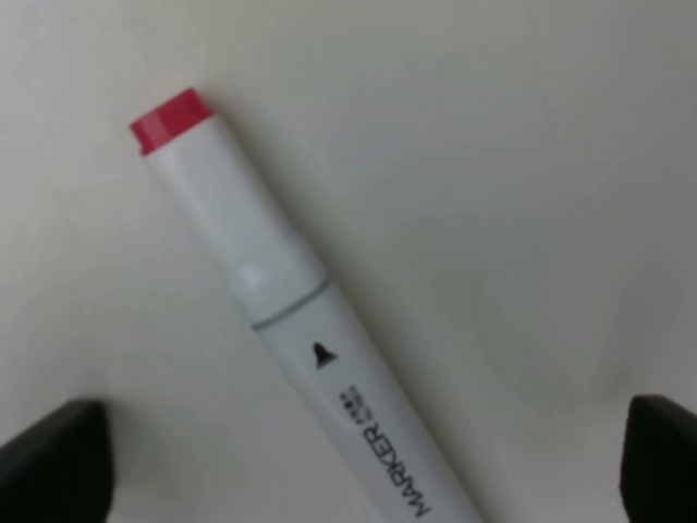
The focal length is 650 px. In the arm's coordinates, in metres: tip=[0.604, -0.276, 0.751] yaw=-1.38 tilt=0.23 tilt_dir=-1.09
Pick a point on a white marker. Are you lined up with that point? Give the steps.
White marker: at (295, 316)
Where the gripper would land: (374, 435)
Offset right in the image ≈ -0.014 m
Offset up in the image ≈ 0.025 m
Image right, in the arm's axes = (cos(yaw), sin(yaw)) = (cos(-1.38), sin(-1.38)) = (0.190, -0.982)
Image up, in the arm's axes = (-sin(yaw), cos(yaw)) = (0.982, 0.190)
Move = offset right × image right + offset up × image up = -0.014 × (0.190, -0.982) + 0.025 × (0.982, 0.190) = (0.022, 0.018) m
Goal = tip + move = (0.604, -0.276) + (0.022, 0.018) = (0.626, -0.258) m
Length of the move = √(0.022² + 0.018²) = 0.028 m
Lined up (within 0.02 m)? 0.028 ≥ 0.02, so no
